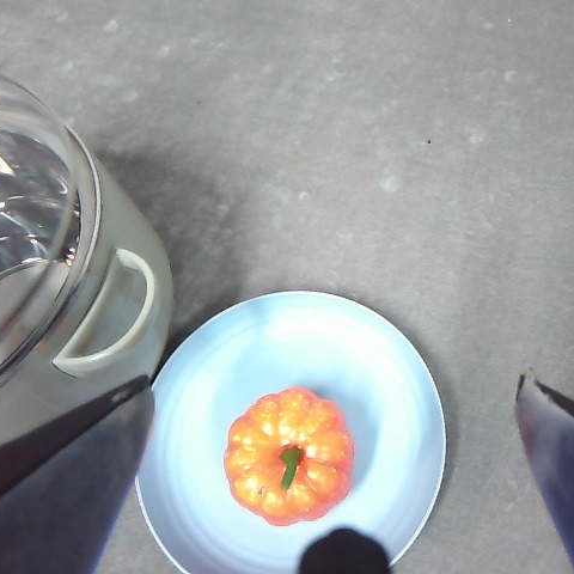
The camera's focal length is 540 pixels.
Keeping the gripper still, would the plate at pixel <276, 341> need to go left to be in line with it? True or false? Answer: False
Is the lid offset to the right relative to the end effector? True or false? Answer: False
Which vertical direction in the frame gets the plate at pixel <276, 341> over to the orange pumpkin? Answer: down
